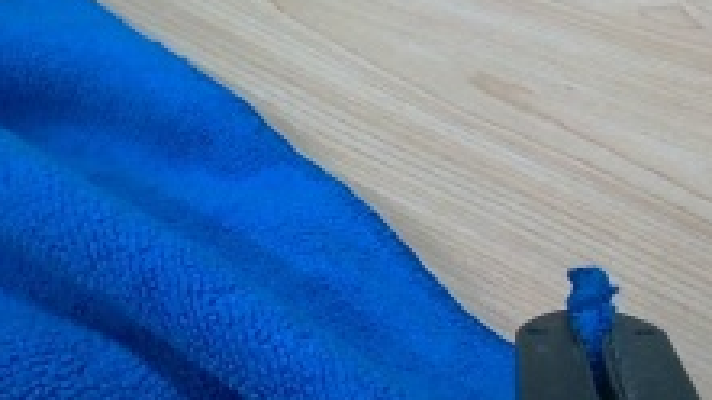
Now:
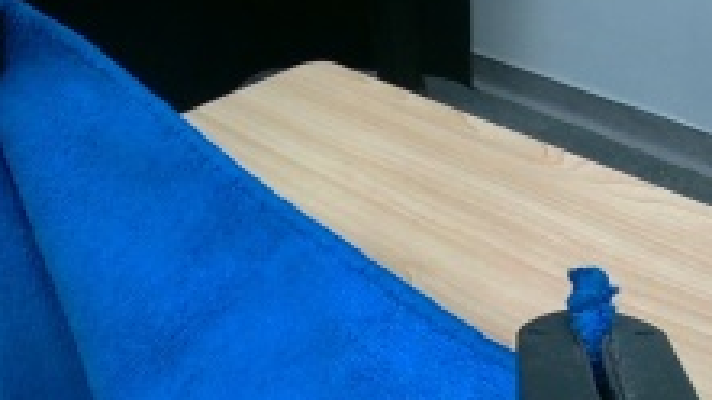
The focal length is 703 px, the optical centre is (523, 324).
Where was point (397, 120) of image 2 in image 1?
out of view
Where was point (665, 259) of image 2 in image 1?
out of view
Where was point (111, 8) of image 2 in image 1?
out of view
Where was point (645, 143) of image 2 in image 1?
out of view
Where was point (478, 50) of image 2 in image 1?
out of view
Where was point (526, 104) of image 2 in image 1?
out of view
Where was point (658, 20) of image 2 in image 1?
out of view
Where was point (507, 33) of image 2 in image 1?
out of view
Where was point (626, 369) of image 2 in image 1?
on the gripper
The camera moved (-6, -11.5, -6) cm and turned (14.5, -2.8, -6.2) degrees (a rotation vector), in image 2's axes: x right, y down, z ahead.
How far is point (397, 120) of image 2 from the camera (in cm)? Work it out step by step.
Match in image 1: out of view, so can't triangulate
Depth ≈ 56.9 cm
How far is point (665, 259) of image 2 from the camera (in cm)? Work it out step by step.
Match in image 1: out of view, so can't triangulate
Depth ≈ 43.2 cm
